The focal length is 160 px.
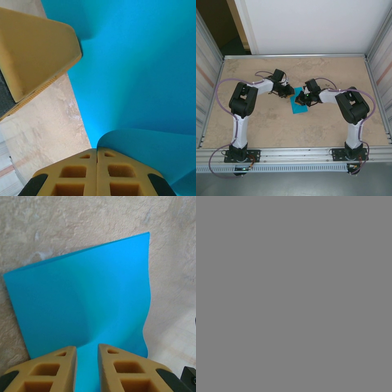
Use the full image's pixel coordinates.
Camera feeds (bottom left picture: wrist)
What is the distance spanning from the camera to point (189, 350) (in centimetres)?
33.3

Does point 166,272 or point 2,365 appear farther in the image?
point 166,272

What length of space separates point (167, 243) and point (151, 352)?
0.117 meters

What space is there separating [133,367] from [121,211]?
0.080 meters

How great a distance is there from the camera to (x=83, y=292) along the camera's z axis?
8.5 cm

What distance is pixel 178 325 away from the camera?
0.743ft

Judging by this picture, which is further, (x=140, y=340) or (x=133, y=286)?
(x=140, y=340)

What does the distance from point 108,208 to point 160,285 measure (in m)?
0.093

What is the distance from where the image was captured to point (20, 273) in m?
0.058

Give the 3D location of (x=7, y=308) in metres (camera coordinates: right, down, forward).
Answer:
(-0.035, 0.006, 0.059)

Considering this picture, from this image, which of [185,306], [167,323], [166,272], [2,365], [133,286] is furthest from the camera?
[185,306]

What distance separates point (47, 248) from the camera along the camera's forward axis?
0.210 feet

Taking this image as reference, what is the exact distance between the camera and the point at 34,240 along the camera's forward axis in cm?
5.9

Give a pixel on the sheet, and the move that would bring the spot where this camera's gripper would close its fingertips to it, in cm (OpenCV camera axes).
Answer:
(77,290), offset (-0.3, -3.6, -1.2)

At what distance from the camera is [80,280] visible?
3.16 inches

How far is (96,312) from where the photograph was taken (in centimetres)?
9.7

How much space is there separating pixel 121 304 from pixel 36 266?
0.068 meters

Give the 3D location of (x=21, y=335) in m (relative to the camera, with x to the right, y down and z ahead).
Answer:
(-0.033, 0.018, 0.067)
